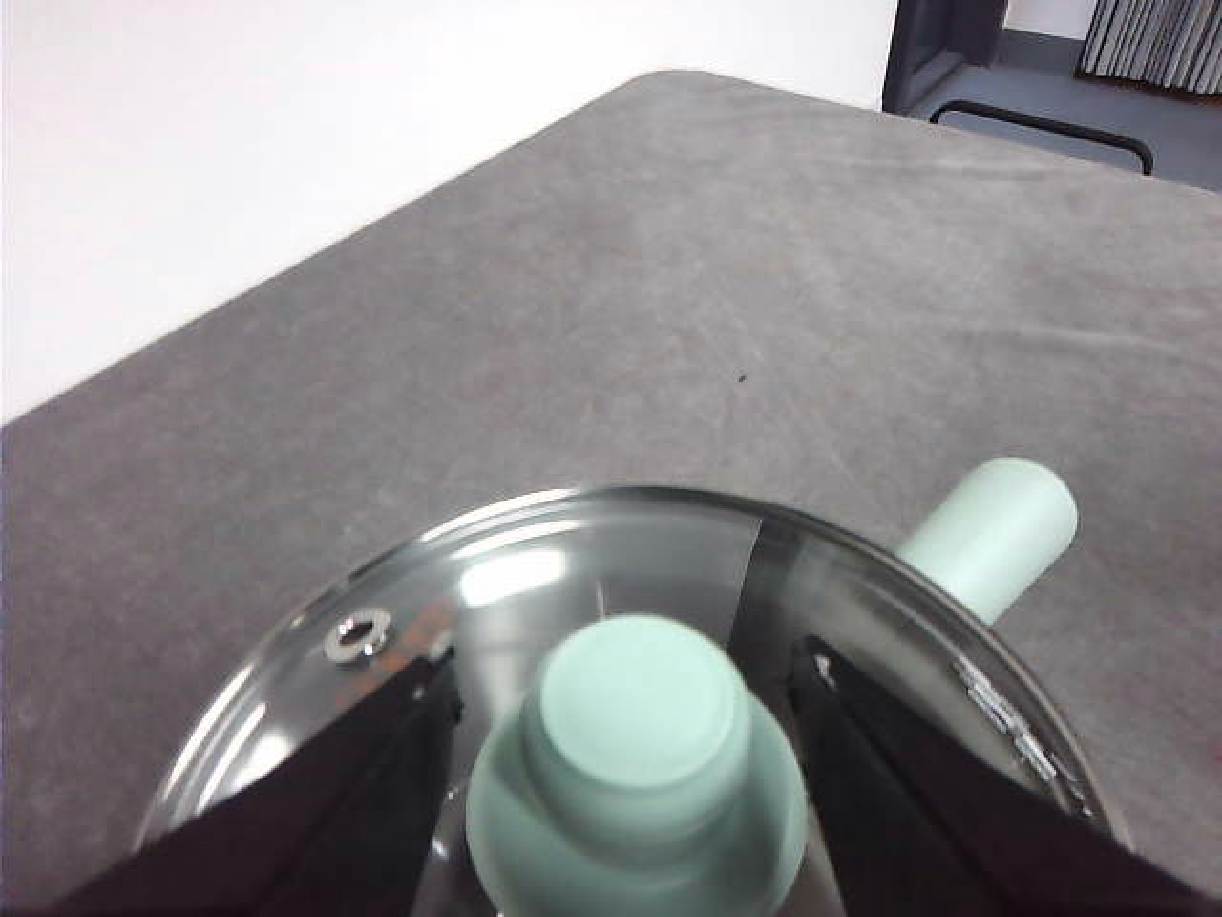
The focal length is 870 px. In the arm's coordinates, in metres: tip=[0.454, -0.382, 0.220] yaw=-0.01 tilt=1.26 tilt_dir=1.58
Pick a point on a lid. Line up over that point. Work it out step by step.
Lid: at (503, 581)
Where the gripper would land: (632, 668)
Gap right in the picture ~ -0.032 m
Gap up in the picture ~ 0.061 m
Picture right, in the arm's axes = (cos(yaw), sin(yaw)) = (cos(-0.01), sin(-0.01)) = (1.000, -0.010)
Picture up, in the arm's axes = (-sin(yaw), cos(yaw)) = (0.010, 1.000)
Move = gap right * picture right + gap up * picture up = -0.032 * (1.000, -0.010) + 0.061 * (0.010, 1.000) = (-0.031, 0.061) m
Target = tip + move = (0.454, -0.382) + (-0.031, 0.061) = (0.423, -0.321) m
Distance to move = sqrt((-0.031)**2 + 0.061**2) = 0.068 m
Lined up already (within 0.02 m)? 0.068 >= 0.02, so no
